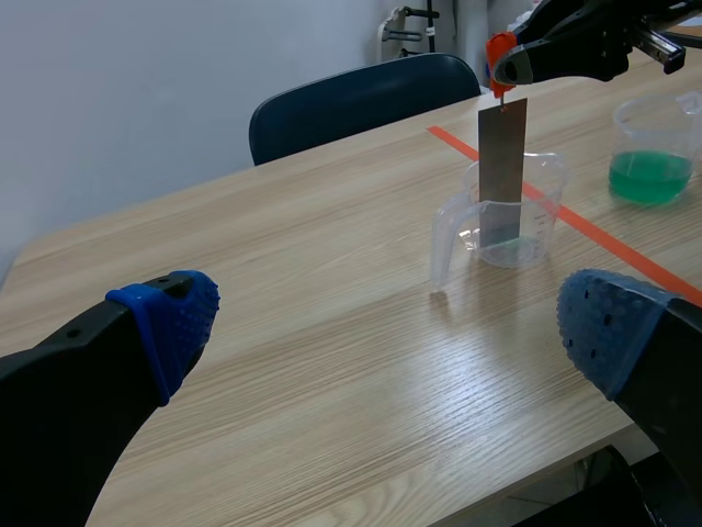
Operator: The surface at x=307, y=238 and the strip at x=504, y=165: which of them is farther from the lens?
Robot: the surface at x=307, y=238
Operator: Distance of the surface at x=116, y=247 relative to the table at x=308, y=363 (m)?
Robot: 0.373 meters
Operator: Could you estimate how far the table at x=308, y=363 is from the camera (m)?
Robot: 0.381 meters
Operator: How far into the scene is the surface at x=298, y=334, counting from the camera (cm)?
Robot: 41.0 centimeters
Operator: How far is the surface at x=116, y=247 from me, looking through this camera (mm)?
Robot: 589 millimeters
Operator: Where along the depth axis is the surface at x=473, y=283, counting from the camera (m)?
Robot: 0.419 meters
